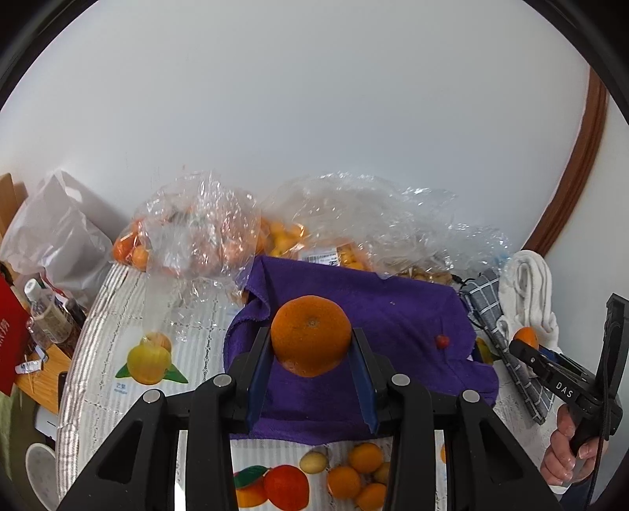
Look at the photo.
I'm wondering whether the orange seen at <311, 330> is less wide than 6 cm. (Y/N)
Y

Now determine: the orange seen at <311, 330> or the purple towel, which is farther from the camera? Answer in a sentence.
The purple towel is deeper.

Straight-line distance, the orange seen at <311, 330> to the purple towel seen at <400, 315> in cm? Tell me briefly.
26.8 cm or so.

